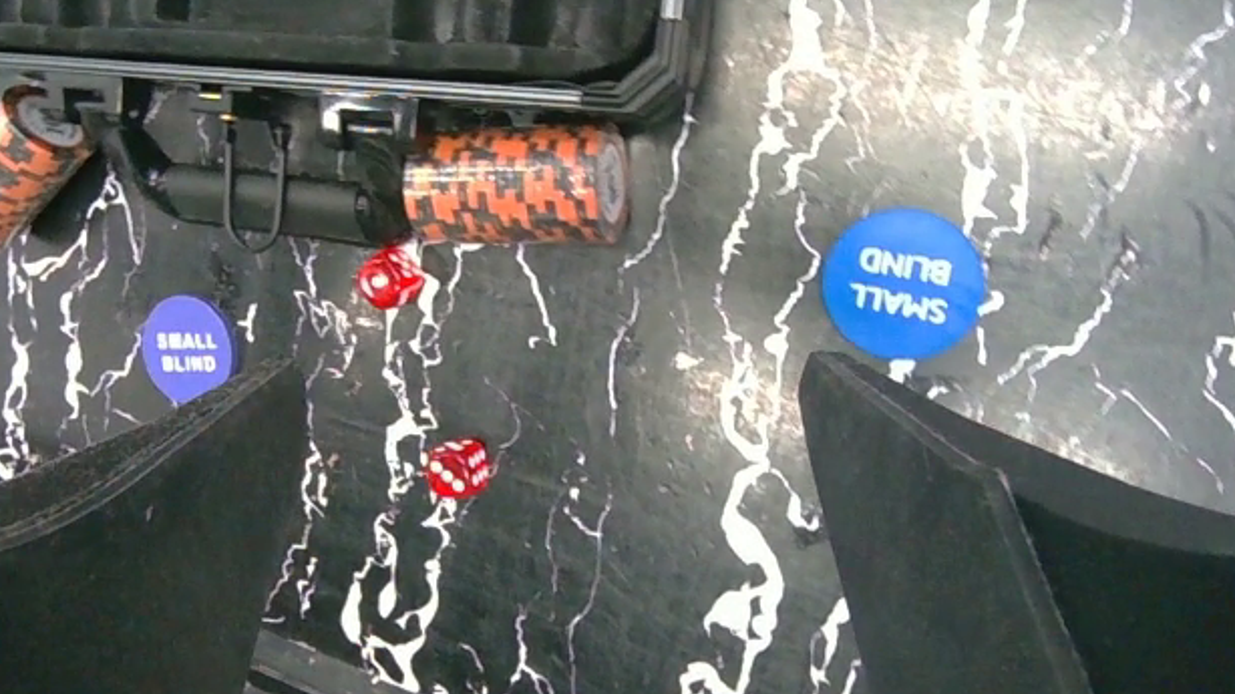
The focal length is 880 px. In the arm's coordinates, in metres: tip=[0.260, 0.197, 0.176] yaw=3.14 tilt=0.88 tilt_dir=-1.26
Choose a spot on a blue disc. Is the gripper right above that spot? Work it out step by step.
Blue disc: at (906, 270)
Where the gripper would land: (701, 282)
Error right in the picture ≈ 0.066 m
Error up in the picture ≈ 0.005 m
Picture right, in the arm's axes = (cos(yaw), sin(yaw)) = (cos(3.14), sin(3.14)) = (-1.000, 0.002)
Picture up, in the arm's axes = (-sin(yaw), cos(yaw)) = (-0.002, -1.000)
Move = error right × picture right + error up × picture up = 0.066 × (-1.000, 0.002) + 0.005 × (-0.002, -1.000) = (-0.066, -0.005) m
Target = tip + move = (0.260, 0.197) + (-0.066, -0.005) = (0.194, 0.192) m
Distance to move = √((-0.066)² + (-0.005)²) = 0.066 m
Lined up (within 0.02 m)? 0.066 ≥ 0.02, so no
